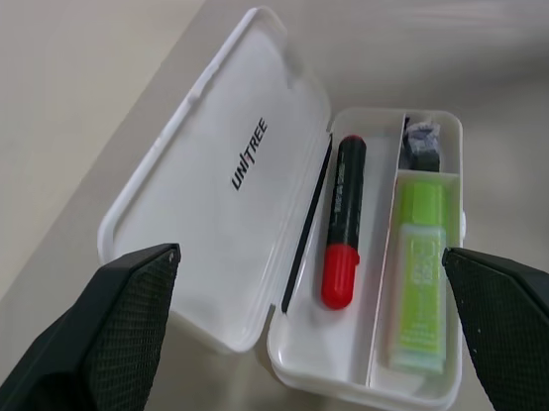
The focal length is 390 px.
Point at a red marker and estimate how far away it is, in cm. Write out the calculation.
Pixel: (343, 232)
Endpoints: (329, 221), (358, 224)
Span in pixels = √((358 − 329)² + (224 − 221)²) = 29 px
Real span ≈ 1.7 cm
Distance = focal length × real span ÷ span in pixels = 390 × 1.7 ÷ 29 = 22.9 cm
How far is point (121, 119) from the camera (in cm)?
37.3
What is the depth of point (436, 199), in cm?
22.2
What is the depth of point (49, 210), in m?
0.309
